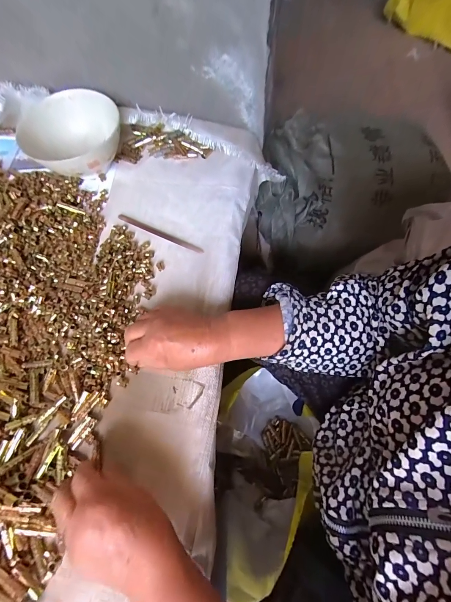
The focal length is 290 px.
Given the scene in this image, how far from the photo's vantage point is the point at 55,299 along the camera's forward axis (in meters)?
0.395

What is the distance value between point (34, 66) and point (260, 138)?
1.210ft

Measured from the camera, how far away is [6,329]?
39.5 cm

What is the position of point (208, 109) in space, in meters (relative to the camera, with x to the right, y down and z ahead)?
(-0.028, -0.315, 0.474)

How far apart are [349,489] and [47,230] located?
1.713 feet

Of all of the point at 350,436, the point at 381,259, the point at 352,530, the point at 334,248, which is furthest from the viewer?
the point at 334,248

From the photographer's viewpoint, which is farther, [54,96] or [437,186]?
[437,186]

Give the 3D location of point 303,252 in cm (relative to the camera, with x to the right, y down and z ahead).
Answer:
(19.7, -12.1, 72.1)

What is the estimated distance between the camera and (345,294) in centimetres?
33.9

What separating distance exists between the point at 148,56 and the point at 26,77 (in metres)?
0.216

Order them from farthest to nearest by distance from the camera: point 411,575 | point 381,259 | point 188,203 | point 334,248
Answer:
1. point 334,248
2. point 381,259
3. point 188,203
4. point 411,575

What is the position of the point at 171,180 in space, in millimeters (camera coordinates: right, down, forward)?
(-88, -197, 467)

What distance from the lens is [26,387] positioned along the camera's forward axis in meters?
0.360

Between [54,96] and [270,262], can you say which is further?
[270,262]

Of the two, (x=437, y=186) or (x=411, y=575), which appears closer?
(x=411, y=575)

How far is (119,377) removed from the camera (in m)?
0.360

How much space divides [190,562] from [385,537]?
162mm

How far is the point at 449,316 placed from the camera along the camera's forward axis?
24.5 cm

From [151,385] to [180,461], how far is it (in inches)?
3.62

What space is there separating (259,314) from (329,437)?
186 millimetres

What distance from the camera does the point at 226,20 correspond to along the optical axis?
14.31 inches

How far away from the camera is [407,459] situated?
0.230 m

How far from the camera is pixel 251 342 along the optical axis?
0.320 m
